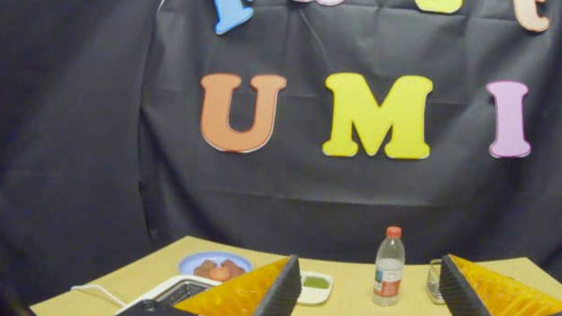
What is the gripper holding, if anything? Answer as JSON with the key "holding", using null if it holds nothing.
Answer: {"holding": null}
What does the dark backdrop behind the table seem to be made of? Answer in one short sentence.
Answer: It seems to be made of fabric.
Is the spot at pixel column 193, row 24 farther from the camera than the spot at column 178, row 291? Return a boolean.
Answer: true
Which is the more faraway one, the spot at pixel column 175, row 219 or the plastic bottle at column 388, row 268?
Answer: the spot at pixel column 175, row 219
Estimate the camera's range to the spot at pixel column 482, row 83.
Answer: 781 millimetres
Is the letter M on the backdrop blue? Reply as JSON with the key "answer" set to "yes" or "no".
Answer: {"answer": "no"}
Please report the distance between the lens and the small white dish at column 315, row 293.
Answer: 635 millimetres
